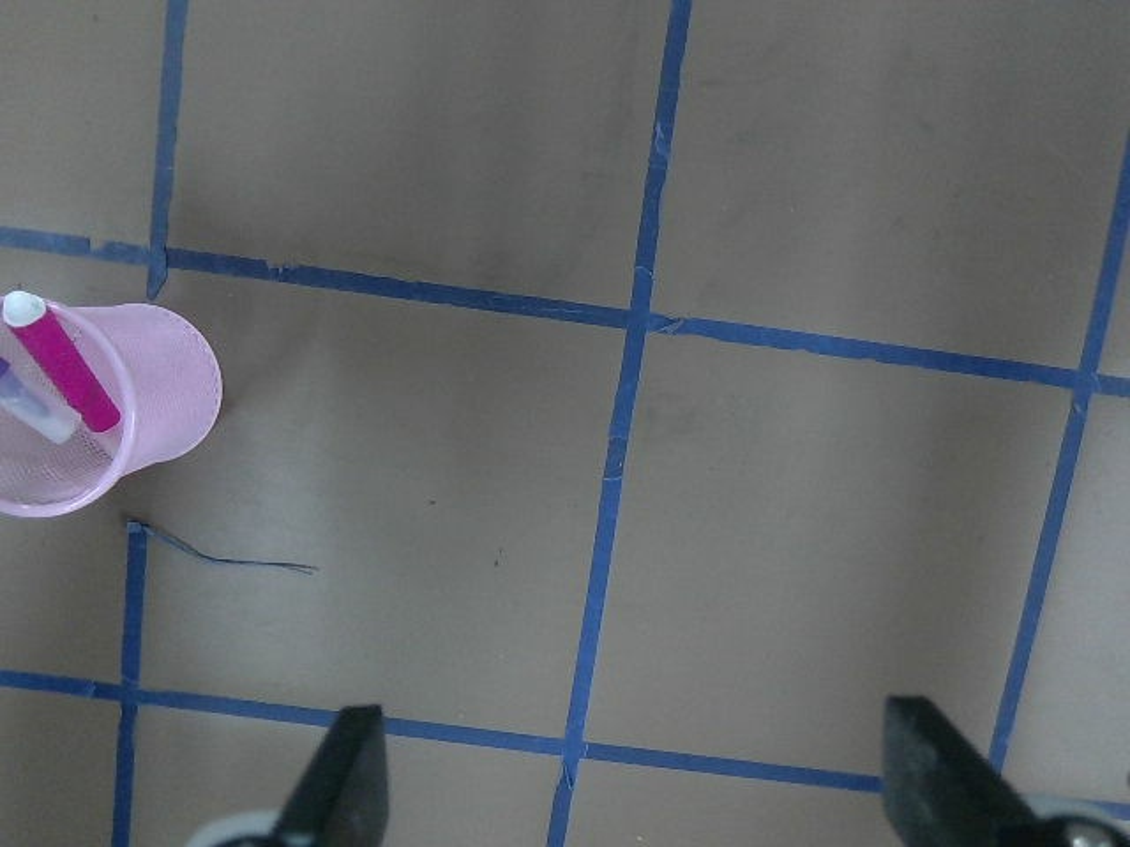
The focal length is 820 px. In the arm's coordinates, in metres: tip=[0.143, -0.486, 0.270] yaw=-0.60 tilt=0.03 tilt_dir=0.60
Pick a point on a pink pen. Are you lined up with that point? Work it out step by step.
Pink pen: at (67, 371)
Going straight down, the gripper lands at: (587, 486)
Offset right in the image ≈ -0.214 m
Offset up in the image ≈ 0.070 m
Image right, in the arm's axes = (cos(yaw), sin(yaw)) = (cos(-0.60), sin(-0.60)) = (0.825, -0.565)
Image up, in the arm's axes = (-sin(yaw), cos(yaw)) = (0.565, 0.825)
Move = offset right * image right + offset up * image up = -0.214 * (0.825, -0.565) + 0.070 * (0.565, 0.825) = (-0.137, 0.179) m
Goal = tip + move = (0.143, -0.486) + (-0.137, 0.179) = (0.006, -0.307) m
Length of the move = sqrt((-0.137)^2 + 0.179^2) = 0.225 m
Lined up (within 0.02 m)? 0.225 >= 0.02, so no
